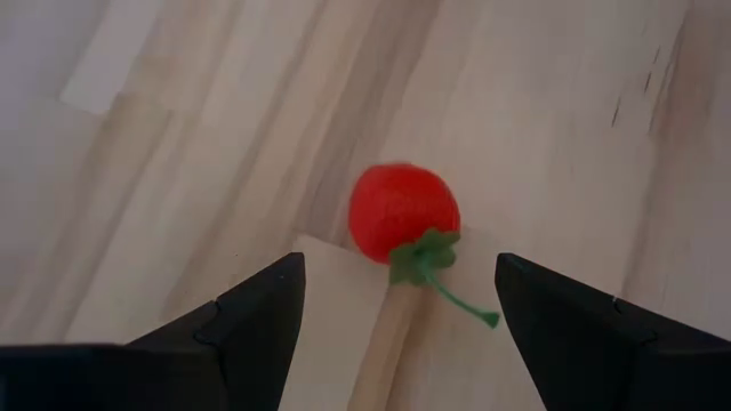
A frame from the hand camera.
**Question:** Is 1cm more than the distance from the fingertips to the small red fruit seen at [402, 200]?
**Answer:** No

